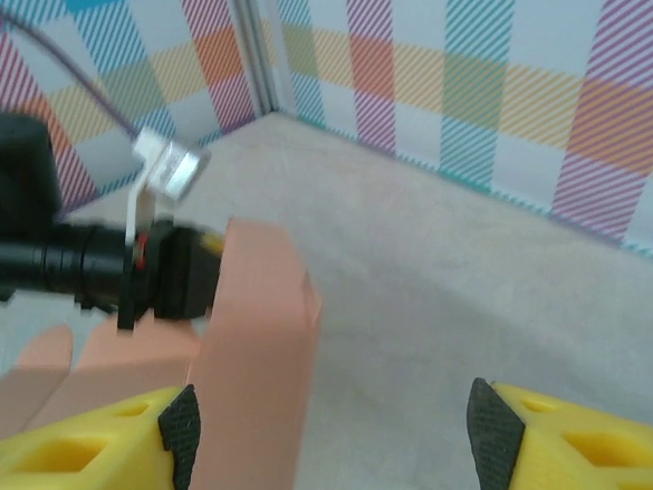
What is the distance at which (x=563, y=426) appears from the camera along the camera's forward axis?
2.74 inches

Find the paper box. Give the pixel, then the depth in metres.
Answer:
(255,354), 0.147 metres

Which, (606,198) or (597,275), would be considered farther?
(606,198)

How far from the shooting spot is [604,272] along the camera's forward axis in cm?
46.4

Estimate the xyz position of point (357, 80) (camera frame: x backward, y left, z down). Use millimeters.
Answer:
(-698, -50, -262)

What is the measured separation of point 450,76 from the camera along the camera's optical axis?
0.57 metres

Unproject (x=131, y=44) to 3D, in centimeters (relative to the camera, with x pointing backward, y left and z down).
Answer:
(-70.7, 31.8, -32.7)

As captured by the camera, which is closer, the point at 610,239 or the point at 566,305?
the point at 566,305

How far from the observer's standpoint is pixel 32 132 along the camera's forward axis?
26.0 cm

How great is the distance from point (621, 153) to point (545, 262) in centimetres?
13.8

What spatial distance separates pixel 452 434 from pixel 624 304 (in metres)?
0.23

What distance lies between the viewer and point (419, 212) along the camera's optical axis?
581mm

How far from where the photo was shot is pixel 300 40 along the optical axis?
0.75 metres

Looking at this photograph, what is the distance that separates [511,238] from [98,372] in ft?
1.47

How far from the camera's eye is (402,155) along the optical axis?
2.328 feet

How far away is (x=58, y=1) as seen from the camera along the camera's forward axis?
2.029 ft

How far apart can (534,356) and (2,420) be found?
41.3cm

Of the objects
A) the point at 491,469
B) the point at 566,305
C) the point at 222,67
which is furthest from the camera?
the point at 222,67
